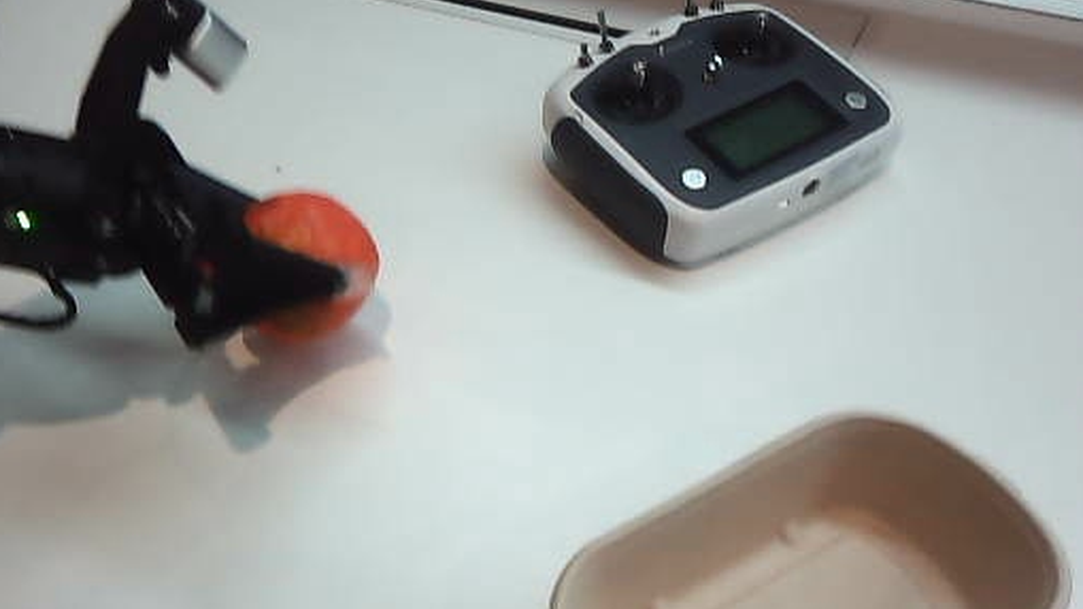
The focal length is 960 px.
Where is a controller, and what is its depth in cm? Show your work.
Location: (707, 130)
Edge pixels: (598, 48), (814, 210)
Apparent size = √((814 - 598)² + (210 - 48)²) = 270 px
Actual size ≈ 15.9 cm
Depth = focal length × actual size / apparent size = 960 × 15.9 / 270 = 56.5 cm
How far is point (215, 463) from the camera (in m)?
0.466
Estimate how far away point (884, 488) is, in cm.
41.2
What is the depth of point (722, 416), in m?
0.467
